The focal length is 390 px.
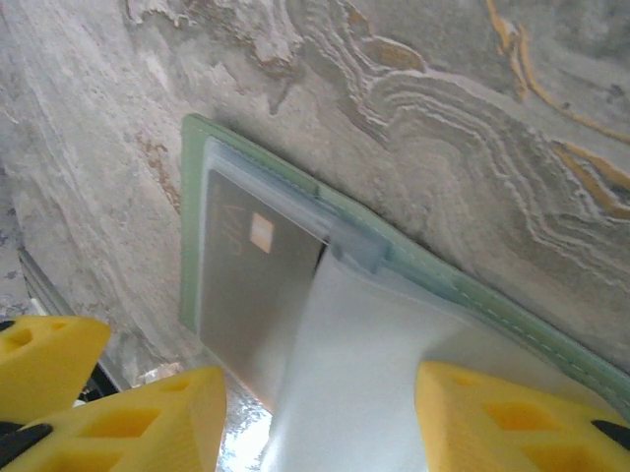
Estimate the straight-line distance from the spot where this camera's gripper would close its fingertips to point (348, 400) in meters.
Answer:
0.02

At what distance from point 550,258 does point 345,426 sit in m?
0.07

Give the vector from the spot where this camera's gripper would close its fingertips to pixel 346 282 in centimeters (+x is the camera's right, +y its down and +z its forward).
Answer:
(0.6, -2.4, 0.4)

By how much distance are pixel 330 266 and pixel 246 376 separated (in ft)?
0.28

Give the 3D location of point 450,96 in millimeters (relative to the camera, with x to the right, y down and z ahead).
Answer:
(28, -29, 80)

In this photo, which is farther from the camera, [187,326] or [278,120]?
[187,326]

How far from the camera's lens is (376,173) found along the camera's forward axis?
0.10 metres

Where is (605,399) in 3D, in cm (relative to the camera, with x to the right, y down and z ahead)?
(5.8, 3.3, 7.6)

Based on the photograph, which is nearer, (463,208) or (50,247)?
(463,208)

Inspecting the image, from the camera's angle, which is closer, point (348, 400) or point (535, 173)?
point (535, 173)

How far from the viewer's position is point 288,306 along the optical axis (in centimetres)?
12.2

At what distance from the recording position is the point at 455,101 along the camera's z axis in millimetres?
80

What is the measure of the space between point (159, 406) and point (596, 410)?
7.9cm

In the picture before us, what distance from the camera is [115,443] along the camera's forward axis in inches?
2.34

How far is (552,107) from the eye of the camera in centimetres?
6.9

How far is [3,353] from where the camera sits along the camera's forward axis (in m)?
0.15

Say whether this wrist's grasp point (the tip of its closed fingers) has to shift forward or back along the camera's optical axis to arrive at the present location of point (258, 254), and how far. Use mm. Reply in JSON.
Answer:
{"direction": "forward", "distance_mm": 31}

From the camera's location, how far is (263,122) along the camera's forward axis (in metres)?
0.12

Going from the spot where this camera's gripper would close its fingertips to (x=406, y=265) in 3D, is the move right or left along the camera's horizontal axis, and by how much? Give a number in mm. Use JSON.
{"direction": "right", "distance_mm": 21}

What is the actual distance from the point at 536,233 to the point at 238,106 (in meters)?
0.10

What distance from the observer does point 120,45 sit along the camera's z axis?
6.52 inches

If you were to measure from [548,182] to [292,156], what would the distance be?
68 mm

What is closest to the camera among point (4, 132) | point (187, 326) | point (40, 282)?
point (187, 326)

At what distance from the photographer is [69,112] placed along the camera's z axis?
229 mm

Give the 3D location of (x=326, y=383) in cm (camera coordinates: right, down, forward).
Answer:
(0.3, 4.3, 11.1)

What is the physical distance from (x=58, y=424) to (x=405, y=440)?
0.08 metres

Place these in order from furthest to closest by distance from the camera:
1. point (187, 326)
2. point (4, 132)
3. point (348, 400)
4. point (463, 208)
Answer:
point (4, 132) > point (187, 326) > point (348, 400) > point (463, 208)
